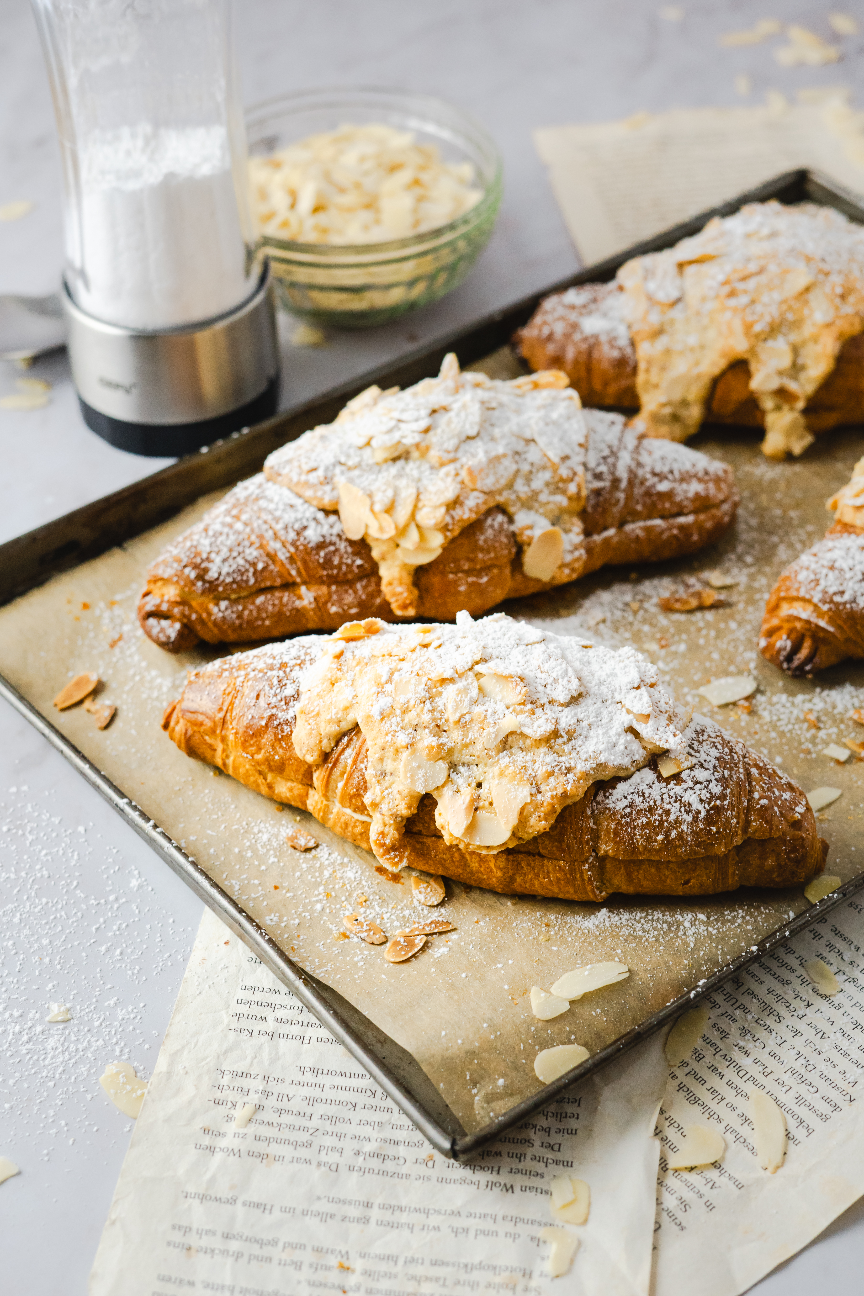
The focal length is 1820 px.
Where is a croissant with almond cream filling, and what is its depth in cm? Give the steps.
Position in the image: (500, 758)
Endpoints: (184, 691), (816, 836)
Apparent span = sqrt((816 - 184)^2 + (836 - 691)^2) = 648 px
True span: about 16.0 cm
Depth = focal length * true span / apparent span = 1820 * 16.0 / 648 = 44.9 cm
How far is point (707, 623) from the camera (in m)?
0.532
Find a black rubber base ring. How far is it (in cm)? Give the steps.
Position in the image: (182, 431)
Endpoints: (99, 436), (275, 412)
Apparent span = sqrt((275 - 99)^2 + (436 - 412)^2) = 178 px
True span: about 5.7 cm
Depth = focal length * true span / apparent span = 1820 * 5.7 / 178 = 58.3 cm
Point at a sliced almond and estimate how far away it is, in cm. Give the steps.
Position in the image: (768, 1130)
Endpoints: (759, 1089), (775, 1172)
Apparent span = sqrt((775 - 759)^2 + (1172 - 1089)^2) = 85 px
True span: about 2.0 cm
Depth = focal length * true span / apparent span = 1820 * 2.0 / 85 = 42.8 cm
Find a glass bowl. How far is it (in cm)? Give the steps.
Position in the image: (397, 258)
Endpoints: (368, 325), (384, 90)
Apparent span = sqrt((384 - 368)^2 + (325 - 90)^2) = 236 px
True span: about 8.1 cm
Depth = focal length * true span / apparent span = 1820 * 8.1 / 236 = 62.5 cm
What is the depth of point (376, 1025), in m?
0.429
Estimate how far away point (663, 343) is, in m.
0.578
